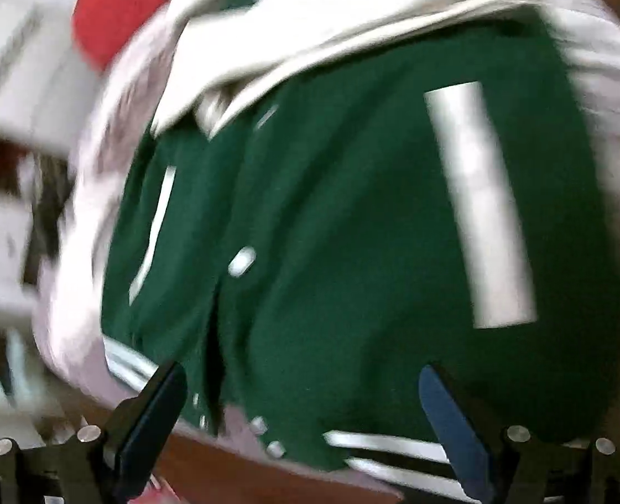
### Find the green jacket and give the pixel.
[343, 227]

